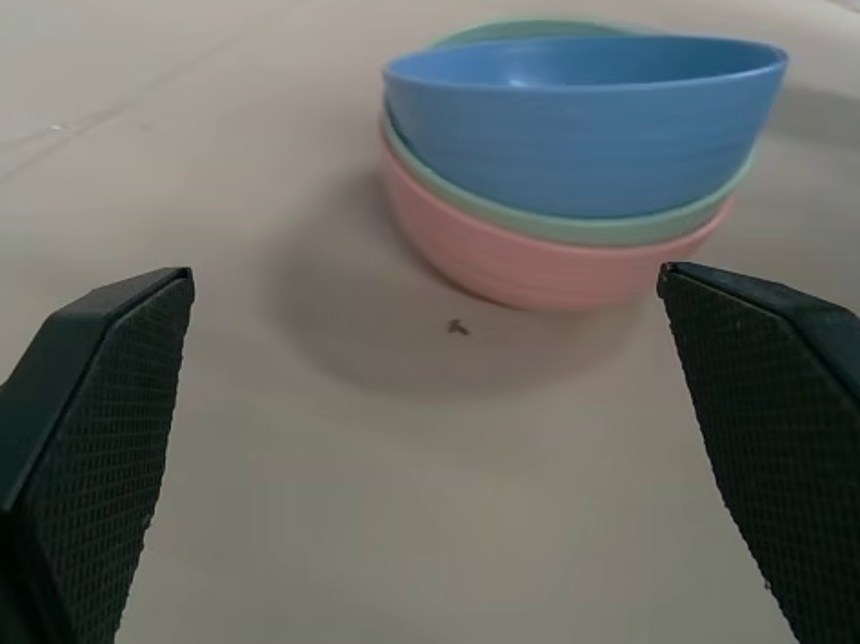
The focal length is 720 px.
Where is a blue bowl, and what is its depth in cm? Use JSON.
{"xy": [606, 124], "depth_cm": 20.5}
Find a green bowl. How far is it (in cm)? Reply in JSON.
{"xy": [666, 224], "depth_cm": 22.9}
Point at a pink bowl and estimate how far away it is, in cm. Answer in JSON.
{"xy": [517, 270], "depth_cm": 24.4}
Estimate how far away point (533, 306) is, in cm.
25.6
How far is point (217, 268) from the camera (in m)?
0.282
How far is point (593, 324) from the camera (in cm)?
26.9
